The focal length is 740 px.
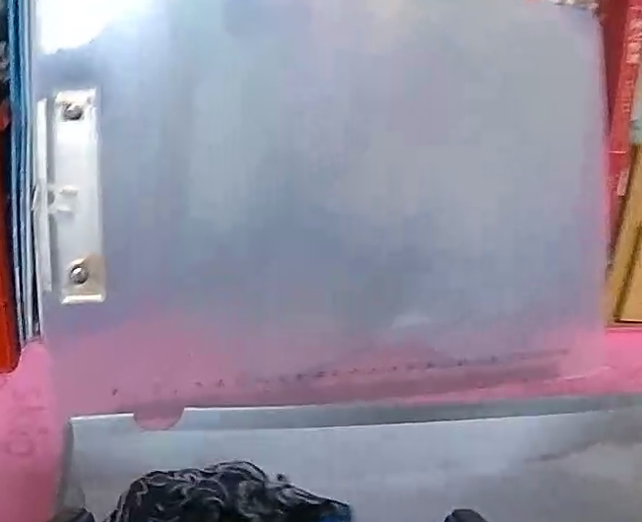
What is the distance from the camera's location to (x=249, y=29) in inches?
13.87

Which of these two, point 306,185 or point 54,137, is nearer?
point 54,137

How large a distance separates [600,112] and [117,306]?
0.301 m

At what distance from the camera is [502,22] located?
0.399 metres

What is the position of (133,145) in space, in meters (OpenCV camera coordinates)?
(-0.087, -0.056, 0.336)

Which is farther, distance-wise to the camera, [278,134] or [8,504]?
[278,134]

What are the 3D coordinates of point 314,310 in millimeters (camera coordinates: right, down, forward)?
(-3, 25, 378)

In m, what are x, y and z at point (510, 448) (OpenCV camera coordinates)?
(0.087, 0.083, 0.319)

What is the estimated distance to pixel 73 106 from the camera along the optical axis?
322 mm

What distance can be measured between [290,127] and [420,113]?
0.240 feet

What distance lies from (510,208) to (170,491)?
271 millimetres

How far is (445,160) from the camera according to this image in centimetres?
39.5

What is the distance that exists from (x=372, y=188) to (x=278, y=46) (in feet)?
0.288

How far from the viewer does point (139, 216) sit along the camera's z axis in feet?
1.113

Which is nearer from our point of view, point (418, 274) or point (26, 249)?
point (26, 249)

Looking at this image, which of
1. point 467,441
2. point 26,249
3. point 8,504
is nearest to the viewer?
point 8,504

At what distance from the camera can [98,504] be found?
0.886 feet

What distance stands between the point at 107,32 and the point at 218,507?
229mm

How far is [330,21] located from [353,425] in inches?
7.95

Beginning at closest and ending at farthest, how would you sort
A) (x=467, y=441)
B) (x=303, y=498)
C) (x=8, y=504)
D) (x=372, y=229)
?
(x=303, y=498) < (x=8, y=504) < (x=467, y=441) < (x=372, y=229)

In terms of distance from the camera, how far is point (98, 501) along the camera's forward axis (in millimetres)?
271

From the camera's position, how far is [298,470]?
0.295 metres

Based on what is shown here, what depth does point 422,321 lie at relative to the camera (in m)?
0.398
